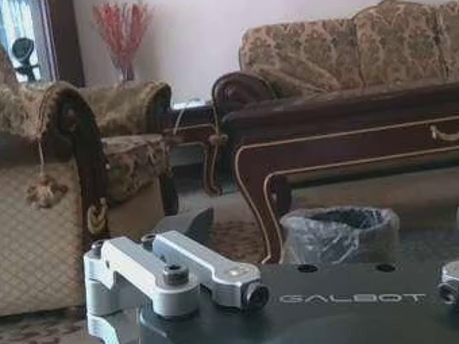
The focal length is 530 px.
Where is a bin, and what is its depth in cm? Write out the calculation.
Location: (340, 234)
Endpoints: (286, 238), (399, 233)
Size in pixels = √((399 − 286)² + (238 − 233)²) = 113 px
Real size ≈ 24.3 cm
Depth = focal length × real size / size in pixels = 530 × 24.3 / 113 = 114.0 cm
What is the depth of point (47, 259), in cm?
141.9
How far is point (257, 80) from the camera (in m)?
2.782
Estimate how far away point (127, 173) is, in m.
1.686
